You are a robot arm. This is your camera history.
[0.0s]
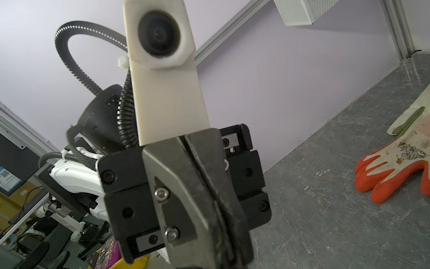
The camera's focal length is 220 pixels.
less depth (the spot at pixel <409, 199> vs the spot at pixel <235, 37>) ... The spot at pixel <409, 199>.
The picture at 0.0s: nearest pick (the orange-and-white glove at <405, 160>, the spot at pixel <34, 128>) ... The orange-and-white glove at <405, 160>.
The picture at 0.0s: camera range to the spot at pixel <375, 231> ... 36.5 centimeters.
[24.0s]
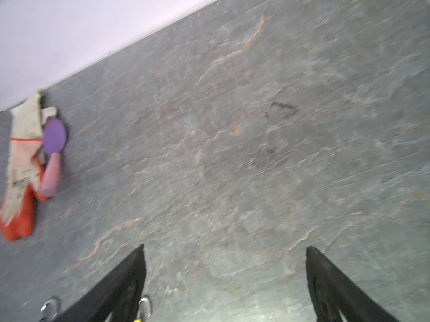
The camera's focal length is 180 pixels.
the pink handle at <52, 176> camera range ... 40.3 centimeters.
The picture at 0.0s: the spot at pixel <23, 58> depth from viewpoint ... 61.9 centimeters.
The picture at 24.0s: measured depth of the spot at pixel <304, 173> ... 24.4 centimeters.
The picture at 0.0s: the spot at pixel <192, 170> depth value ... 9.6 centimeters.
